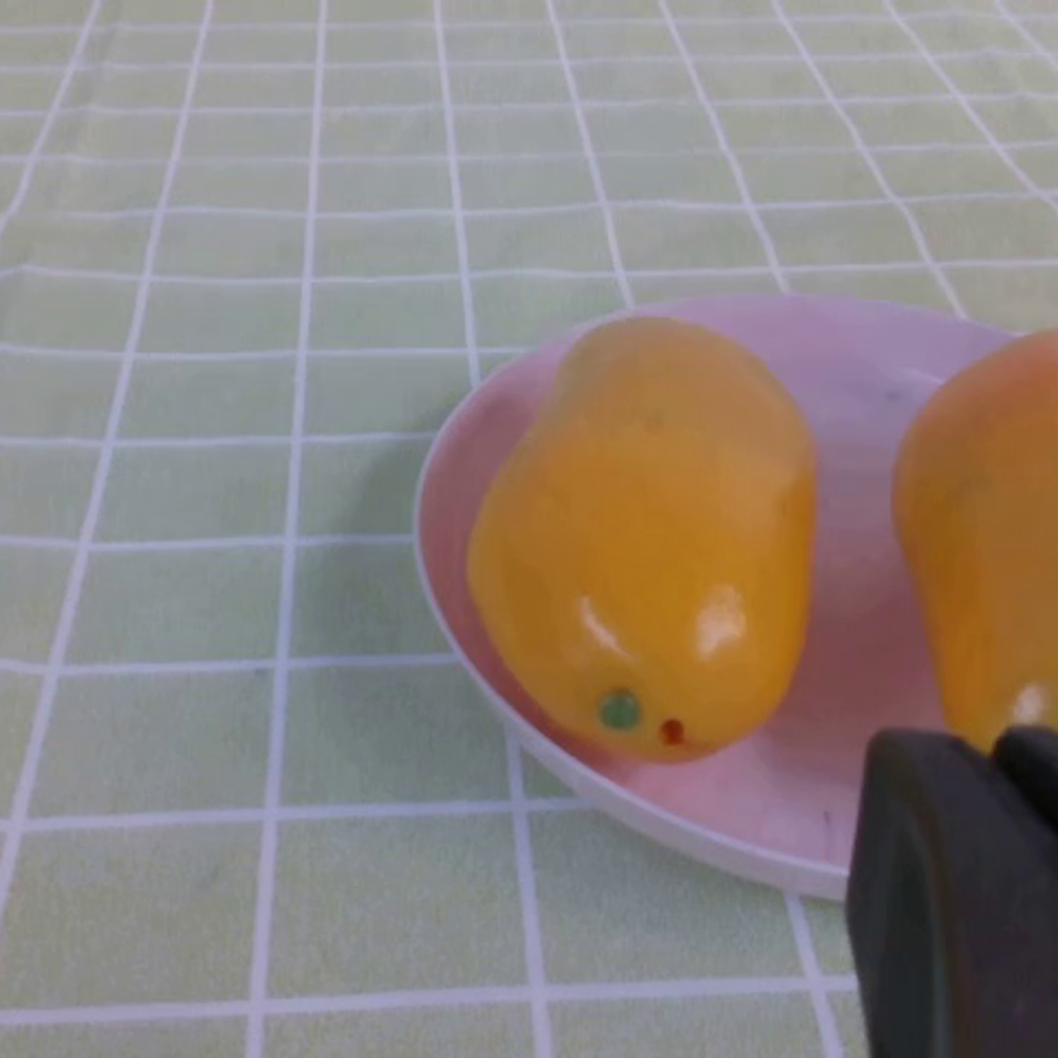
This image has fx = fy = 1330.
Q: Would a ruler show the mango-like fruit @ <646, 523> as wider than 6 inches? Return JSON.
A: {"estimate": false}
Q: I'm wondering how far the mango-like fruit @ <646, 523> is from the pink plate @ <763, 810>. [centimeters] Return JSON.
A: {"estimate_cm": 6.5}
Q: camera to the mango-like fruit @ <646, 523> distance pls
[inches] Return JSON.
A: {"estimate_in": 9.1}
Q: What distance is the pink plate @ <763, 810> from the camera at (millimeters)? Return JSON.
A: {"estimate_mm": 257}
